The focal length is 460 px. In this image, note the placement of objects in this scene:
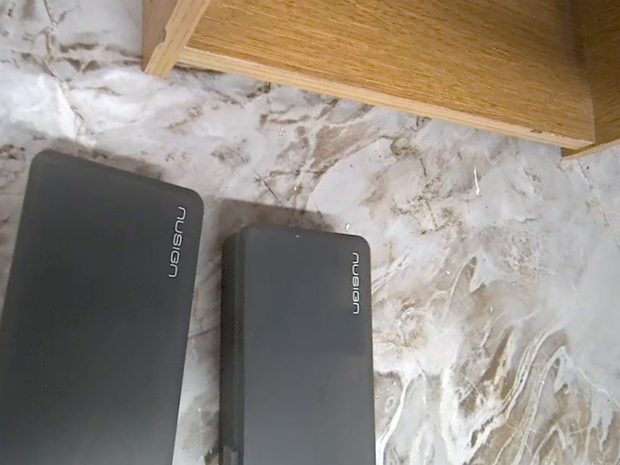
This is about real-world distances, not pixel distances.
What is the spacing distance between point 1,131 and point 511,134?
0.294m

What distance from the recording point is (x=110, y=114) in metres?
0.197

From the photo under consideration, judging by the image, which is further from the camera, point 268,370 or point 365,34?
point 365,34

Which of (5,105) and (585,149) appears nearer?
(5,105)

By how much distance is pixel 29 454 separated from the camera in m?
0.134

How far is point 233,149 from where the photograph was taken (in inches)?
9.07

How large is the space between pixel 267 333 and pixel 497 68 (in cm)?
22.3

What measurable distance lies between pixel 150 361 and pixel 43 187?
71 mm

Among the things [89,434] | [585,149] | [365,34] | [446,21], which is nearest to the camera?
[89,434]

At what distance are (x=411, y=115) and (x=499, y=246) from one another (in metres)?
0.099

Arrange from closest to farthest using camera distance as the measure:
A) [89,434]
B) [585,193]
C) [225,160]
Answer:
[89,434] → [225,160] → [585,193]

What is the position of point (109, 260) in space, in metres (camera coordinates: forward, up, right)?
(0.161, -0.010, -0.075)

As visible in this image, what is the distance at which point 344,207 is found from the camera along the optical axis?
0.264m

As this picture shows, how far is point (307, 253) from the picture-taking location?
0.696ft

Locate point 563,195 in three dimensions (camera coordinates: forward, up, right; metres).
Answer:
(0.381, 0.022, 0.176)

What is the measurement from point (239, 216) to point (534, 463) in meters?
0.240

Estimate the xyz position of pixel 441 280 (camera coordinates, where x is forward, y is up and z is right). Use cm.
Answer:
(29.6, -2.8, 7.4)

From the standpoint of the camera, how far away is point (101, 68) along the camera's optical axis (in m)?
0.199

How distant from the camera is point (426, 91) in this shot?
0.916 ft

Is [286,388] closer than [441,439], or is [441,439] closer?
[286,388]

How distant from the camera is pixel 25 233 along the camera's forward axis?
146 millimetres

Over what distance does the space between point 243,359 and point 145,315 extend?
0.149 ft

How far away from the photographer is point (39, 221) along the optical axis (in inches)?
5.87
